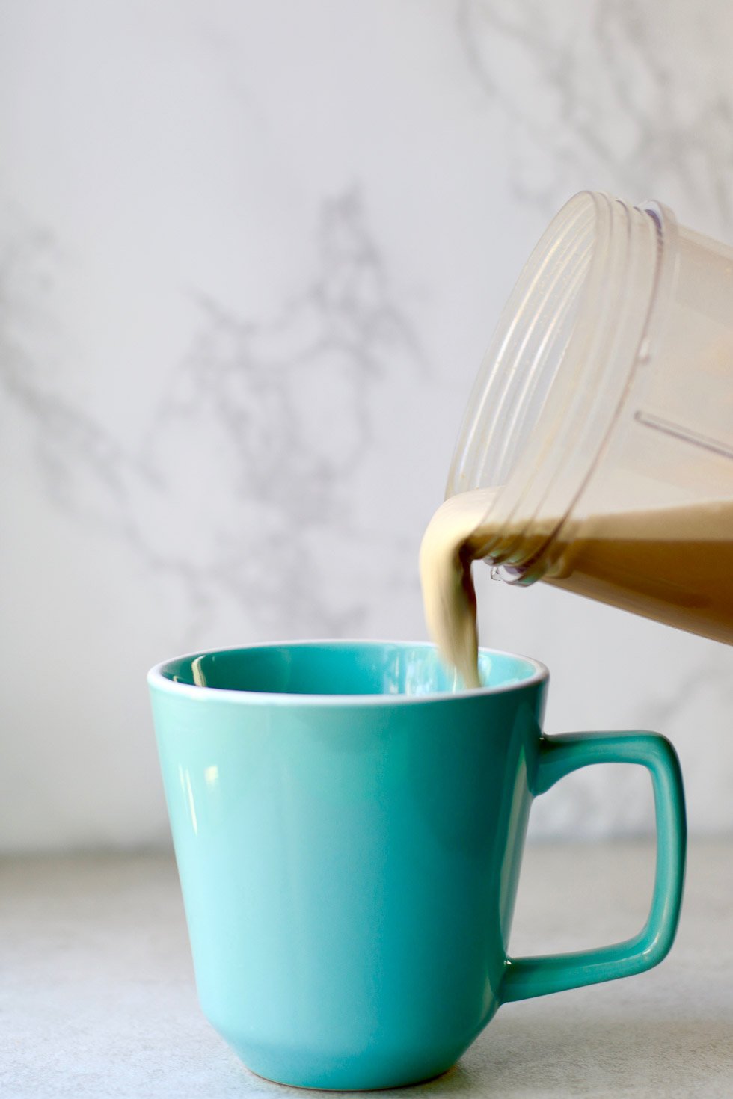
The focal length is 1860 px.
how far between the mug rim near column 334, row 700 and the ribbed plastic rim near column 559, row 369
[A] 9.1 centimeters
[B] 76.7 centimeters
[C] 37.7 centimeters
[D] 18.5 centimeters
A
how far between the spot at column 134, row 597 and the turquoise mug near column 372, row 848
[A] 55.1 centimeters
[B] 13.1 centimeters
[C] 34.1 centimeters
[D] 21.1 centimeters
D
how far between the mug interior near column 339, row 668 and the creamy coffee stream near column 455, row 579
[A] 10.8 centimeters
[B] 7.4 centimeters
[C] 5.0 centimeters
C
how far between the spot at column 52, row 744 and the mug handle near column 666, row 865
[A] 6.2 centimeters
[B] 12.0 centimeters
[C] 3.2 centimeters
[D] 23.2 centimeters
D
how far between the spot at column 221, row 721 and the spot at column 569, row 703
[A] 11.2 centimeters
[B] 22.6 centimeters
B
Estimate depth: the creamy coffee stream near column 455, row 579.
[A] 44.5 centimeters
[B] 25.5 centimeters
A
